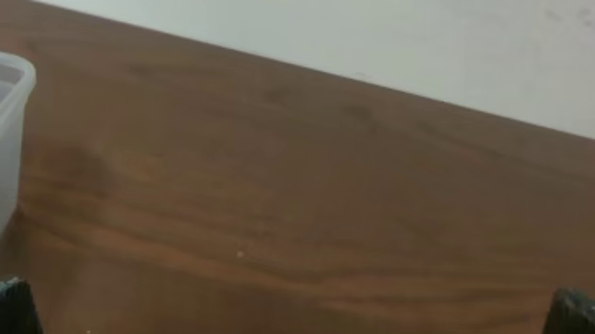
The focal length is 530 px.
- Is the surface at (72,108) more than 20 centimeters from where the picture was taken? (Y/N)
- Y.
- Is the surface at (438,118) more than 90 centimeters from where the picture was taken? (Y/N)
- N.
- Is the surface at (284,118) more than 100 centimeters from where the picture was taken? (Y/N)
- N.
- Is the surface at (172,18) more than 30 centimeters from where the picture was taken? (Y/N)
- Y.
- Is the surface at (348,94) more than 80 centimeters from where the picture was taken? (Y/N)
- N.
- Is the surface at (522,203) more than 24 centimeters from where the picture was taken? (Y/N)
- Y.
